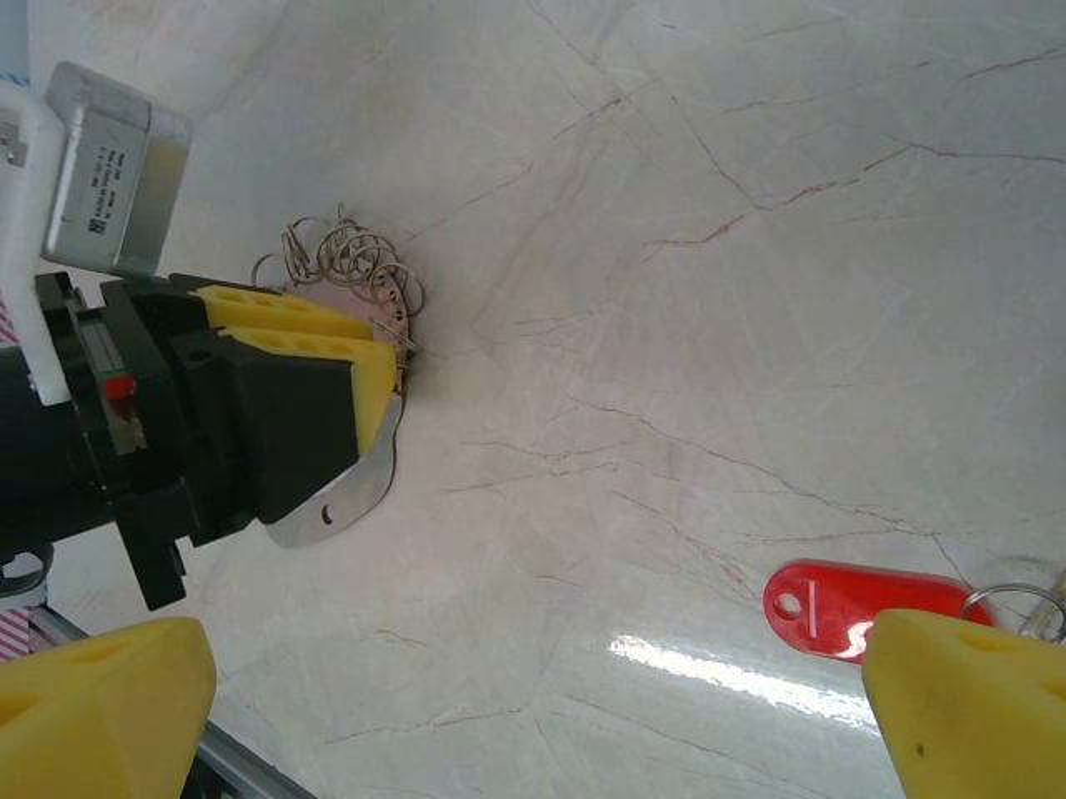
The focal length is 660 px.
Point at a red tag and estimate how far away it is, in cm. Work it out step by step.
Location: (841, 606)
Opposite edges: (859, 662), (870, 568)
Size in the image = √((870 - 859)² + (662 - 568)²) = 95 px
True size ≈ 2.2 cm
Depth = focal length · true size / size in the image = 660 · 2.2 / 95 = 15.3 cm
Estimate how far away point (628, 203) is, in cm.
19.1
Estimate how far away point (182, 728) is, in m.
0.09
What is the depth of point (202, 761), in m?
0.37
